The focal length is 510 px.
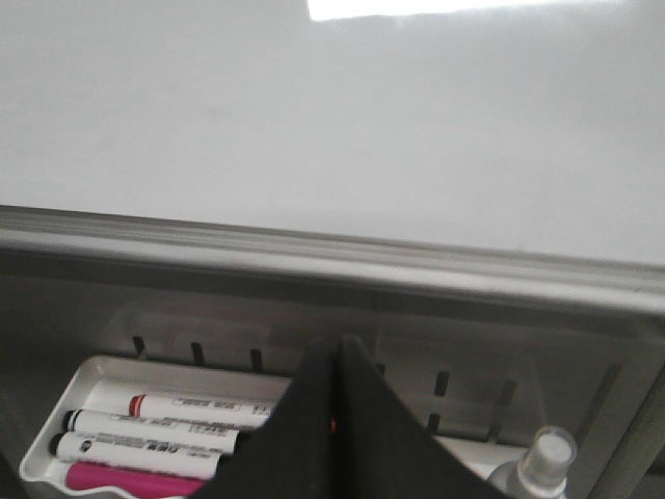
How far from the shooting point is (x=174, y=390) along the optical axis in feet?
1.110

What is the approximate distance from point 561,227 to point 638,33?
0.286ft

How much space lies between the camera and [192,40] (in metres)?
0.231

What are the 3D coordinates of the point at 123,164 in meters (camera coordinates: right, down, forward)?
(-0.096, -0.033, 0.230)

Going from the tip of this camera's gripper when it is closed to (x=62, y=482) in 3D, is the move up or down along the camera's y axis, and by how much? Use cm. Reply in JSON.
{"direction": "down", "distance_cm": 10.8}

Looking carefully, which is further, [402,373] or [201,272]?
[402,373]

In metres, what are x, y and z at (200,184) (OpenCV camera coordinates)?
(-0.061, -0.024, 0.226)

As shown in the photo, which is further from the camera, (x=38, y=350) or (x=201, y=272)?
(x=38, y=350)

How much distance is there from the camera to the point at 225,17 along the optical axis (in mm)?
230

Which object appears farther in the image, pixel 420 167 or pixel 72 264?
pixel 72 264

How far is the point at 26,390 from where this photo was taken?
37.5 centimetres

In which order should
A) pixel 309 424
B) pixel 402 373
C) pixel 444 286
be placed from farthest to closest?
pixel 402 373, pixel 444 286, pixel 309 424

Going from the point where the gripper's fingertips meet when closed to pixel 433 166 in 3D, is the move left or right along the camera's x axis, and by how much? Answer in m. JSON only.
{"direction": "right", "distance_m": 0.041}

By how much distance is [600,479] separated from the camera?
1.020ft

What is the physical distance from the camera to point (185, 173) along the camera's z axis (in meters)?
0.227

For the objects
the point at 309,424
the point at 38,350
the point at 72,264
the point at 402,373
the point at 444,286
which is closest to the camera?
the point at 309,424

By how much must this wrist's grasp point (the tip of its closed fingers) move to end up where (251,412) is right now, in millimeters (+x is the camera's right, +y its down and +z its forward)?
(-55, 78, 207)

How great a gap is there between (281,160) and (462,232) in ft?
0.276

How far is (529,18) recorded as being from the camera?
216 mm

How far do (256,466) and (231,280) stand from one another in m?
0.165

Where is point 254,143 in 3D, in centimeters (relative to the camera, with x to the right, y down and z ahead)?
(-3.7, -4.2, 22.5)

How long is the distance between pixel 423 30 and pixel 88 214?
0.168m

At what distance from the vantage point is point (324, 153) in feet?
0.727

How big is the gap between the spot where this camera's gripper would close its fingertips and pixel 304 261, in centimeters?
10.2

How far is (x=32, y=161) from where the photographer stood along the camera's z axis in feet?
0.769

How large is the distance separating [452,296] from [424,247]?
0.077ft

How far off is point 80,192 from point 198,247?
6.2 cm
